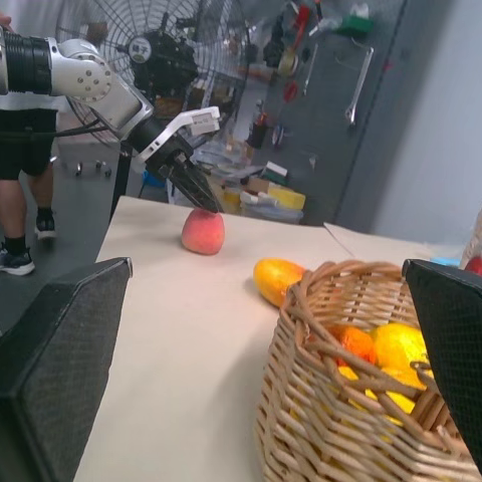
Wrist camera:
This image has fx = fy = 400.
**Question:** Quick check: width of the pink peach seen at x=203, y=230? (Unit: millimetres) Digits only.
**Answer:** 54

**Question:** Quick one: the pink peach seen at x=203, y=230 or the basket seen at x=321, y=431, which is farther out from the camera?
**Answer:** pink peach

